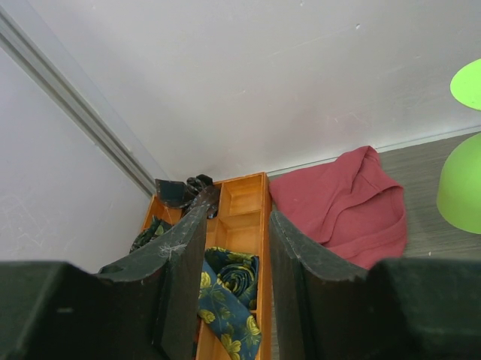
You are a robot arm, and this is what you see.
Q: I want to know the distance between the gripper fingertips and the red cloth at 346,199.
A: Around 14.7 in to the red cloth at 346,199.
